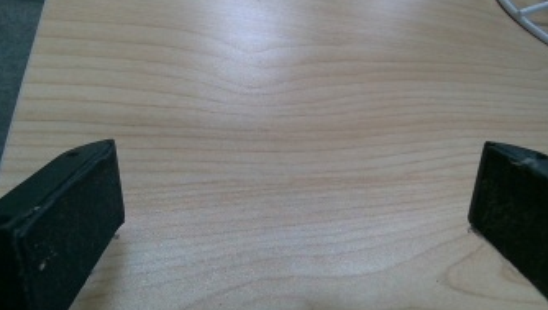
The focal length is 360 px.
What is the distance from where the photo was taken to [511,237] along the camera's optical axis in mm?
84

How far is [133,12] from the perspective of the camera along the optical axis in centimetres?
16.5

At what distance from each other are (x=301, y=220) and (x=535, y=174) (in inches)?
2.77

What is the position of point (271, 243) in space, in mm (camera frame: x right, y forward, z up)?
(-1, 119, -29)

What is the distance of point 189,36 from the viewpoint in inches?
6.56

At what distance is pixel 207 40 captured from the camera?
16.9cm

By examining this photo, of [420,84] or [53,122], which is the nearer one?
[53,122]

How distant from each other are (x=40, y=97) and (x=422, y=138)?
0.535 feet

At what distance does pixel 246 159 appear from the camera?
135 mm

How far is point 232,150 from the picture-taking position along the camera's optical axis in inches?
5.36

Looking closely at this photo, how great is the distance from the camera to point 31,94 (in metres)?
0.124

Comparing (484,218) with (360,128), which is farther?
(360,128)

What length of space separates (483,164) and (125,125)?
0.373 ft

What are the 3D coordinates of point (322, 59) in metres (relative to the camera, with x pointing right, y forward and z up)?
(0.025, 0.186, 0.050)

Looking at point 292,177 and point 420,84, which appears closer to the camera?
point 292,177

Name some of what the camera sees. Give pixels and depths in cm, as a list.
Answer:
- table (256, 74): 16.5 cm

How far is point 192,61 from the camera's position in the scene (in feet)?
0.517

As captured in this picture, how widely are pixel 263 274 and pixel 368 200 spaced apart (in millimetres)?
53
